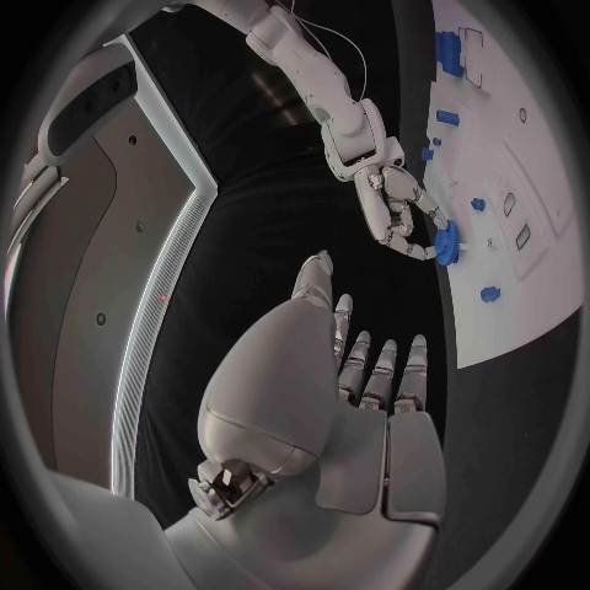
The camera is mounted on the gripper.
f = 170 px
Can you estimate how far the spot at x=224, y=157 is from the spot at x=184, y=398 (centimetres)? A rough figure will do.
About 167 cm.

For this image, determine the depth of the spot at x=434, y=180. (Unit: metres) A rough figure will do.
About 0.25 m.

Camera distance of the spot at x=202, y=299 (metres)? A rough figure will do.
About 1.00 m.

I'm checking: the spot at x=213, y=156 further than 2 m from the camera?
No.

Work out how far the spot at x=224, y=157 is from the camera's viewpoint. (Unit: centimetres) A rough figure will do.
About 136 cm.

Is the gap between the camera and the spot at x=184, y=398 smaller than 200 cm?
Yes.

